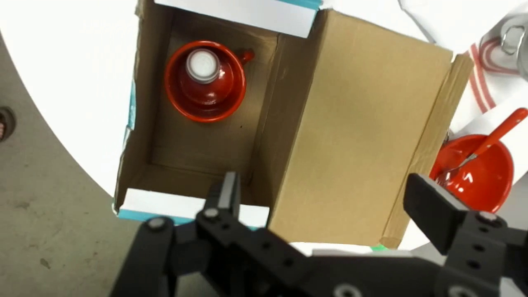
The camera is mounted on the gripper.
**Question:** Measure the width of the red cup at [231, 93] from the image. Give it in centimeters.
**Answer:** Roughly 9.3 centimeters

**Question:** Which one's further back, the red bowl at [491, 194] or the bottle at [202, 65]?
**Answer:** The red bowl

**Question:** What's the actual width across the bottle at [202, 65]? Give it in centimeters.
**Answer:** Roughly 3.9 centimeters

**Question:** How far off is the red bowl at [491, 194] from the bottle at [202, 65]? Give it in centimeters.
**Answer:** Roughly 49.9 centimeters

